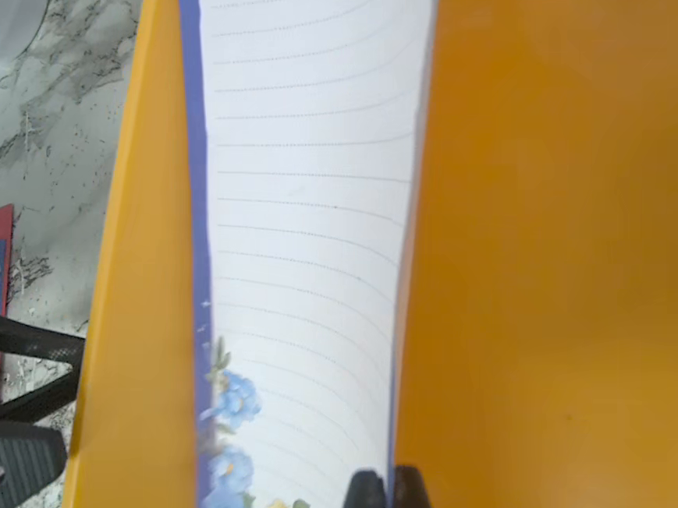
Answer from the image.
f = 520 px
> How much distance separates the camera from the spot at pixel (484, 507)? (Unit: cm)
17.5 cm.
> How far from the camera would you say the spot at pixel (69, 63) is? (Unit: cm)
34.6 cm.
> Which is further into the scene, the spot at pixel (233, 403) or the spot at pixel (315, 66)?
The spot at pixel (233, 403).
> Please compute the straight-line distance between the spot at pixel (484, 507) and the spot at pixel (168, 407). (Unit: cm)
11.5 cm.
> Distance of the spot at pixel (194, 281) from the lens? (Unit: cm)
19.9 cm.
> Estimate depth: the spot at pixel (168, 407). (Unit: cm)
20.2 cm.
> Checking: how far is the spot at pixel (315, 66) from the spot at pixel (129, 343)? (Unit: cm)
11.0 cm.
